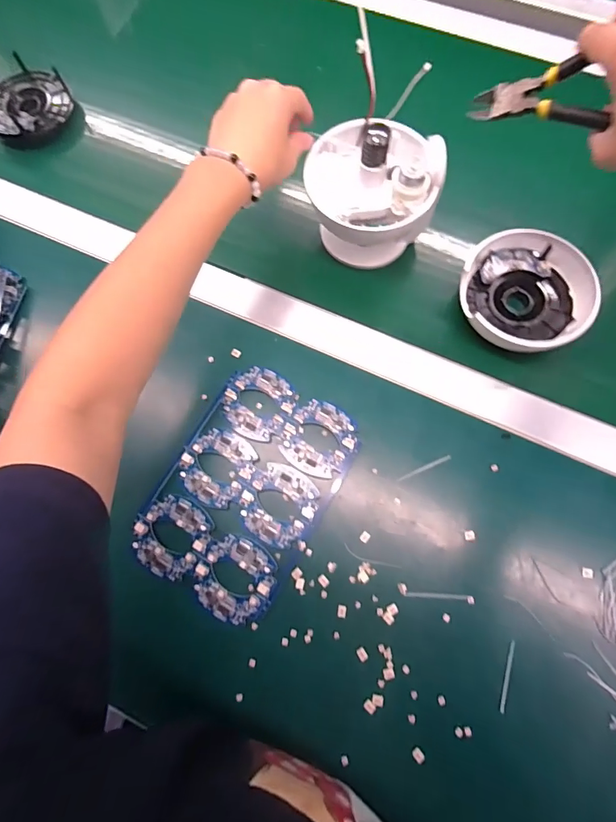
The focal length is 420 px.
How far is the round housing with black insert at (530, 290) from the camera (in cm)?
39.3
